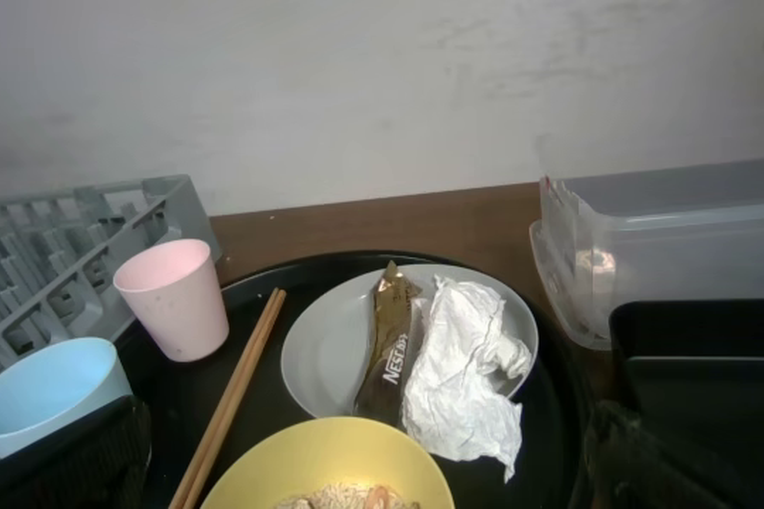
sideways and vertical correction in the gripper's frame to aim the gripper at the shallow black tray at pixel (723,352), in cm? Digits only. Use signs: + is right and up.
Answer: [23, -11]
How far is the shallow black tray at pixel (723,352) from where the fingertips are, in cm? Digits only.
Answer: 31
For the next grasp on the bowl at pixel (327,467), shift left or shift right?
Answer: left
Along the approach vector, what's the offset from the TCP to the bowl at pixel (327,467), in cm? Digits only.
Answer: 12
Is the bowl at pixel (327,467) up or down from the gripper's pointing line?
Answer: down
